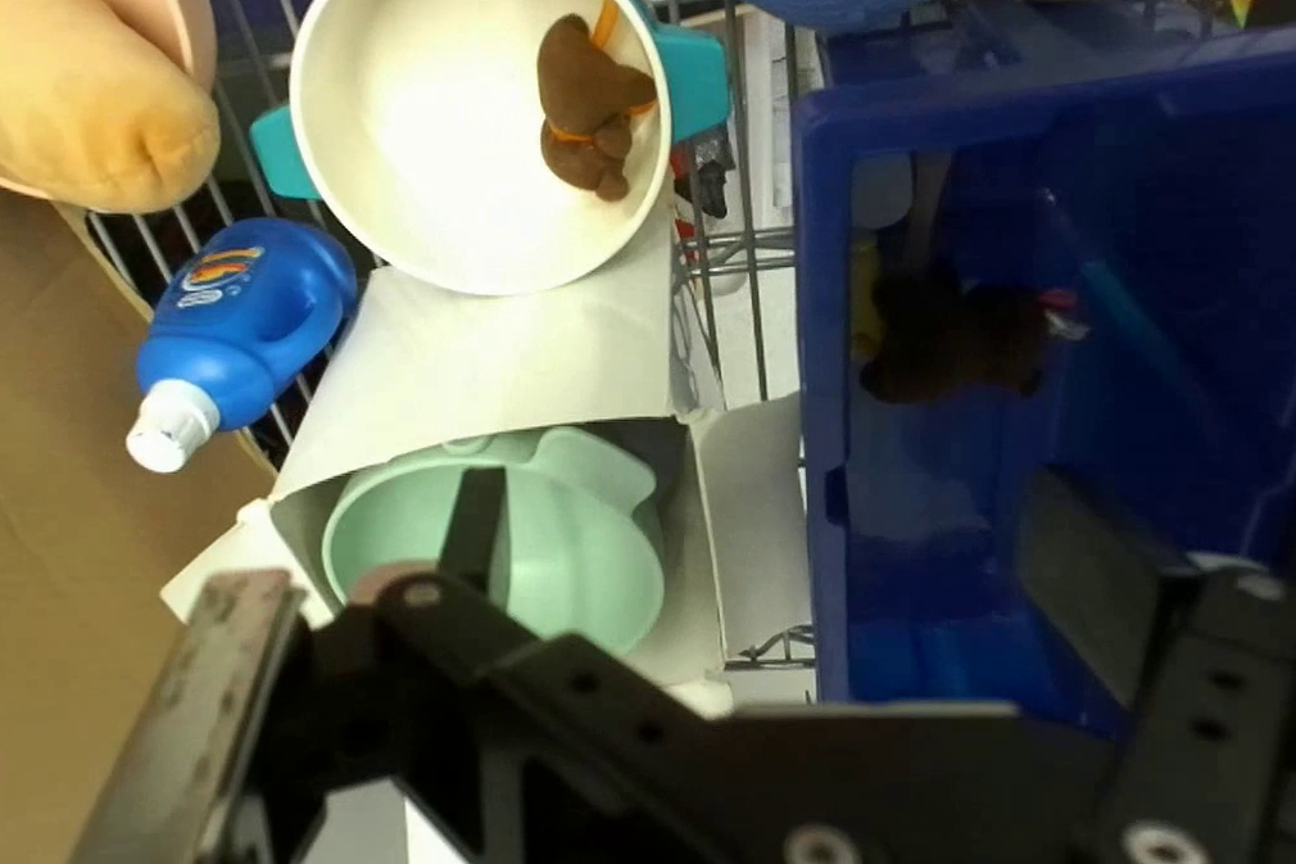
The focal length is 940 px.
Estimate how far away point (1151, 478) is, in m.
0.336
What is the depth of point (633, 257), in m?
0.349
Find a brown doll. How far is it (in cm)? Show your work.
Location: (598, 91)
Edges: (595, 33), (601, 198)
Size in the image = sqrt((601 - 595)**2 + (198 - 33)**2) = 165 px
True size ~ 5.7 cm
Depth = focal length * true size / size in the image = 940 * 5.7 / 165 = 32.5 cm
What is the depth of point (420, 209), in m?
0.358
